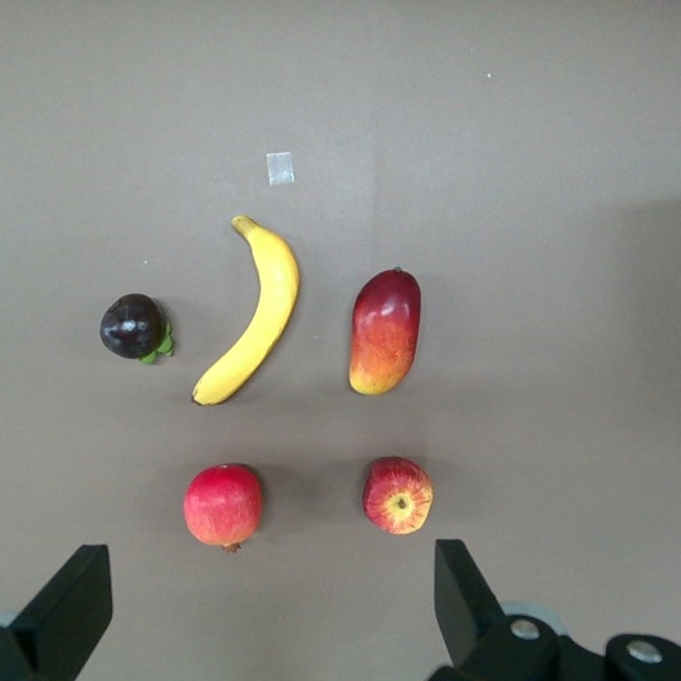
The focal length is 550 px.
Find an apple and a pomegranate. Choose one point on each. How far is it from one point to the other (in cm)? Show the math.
Apple: pixel (399, 485), depth ≈ 51.9 cm
Pomegranate: pixel (223, 502), depth ≈ 51.9 cm
Offset in the image plane ≈ 16.7 cm
Depth offset = 51.9 − 51.9 = 0.0 cm
Straight-line distance = √(offset in the image plane² + depth offset²) = √(16.7² + 0.0²) = 16.7 cm
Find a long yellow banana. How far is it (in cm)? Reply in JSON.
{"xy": [275, 266], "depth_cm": 51.5}
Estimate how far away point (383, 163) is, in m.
0.527
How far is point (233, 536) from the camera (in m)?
0.525
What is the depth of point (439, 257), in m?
0.539
